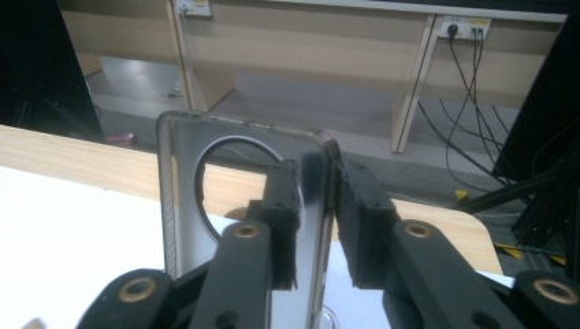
Of point (491, 117) and point (286, 117), the one nearer the lens is point (491, 117).
Measured from the camera, point (59, 15) sits behind point (41, 278) by 0.8 meters.
Checking point (274, 100) against point (361, 155), the farther from the camera turns out to be point (274, 100).
Straight-line distance, point (59, 15) to point (274, 100): 1.3 meters.
The estimated depth of point (185, 81) from the camera is 1.7 meters.
A string stretched from point (491, 117) to point (41, 278) would measure 1.8 meters.
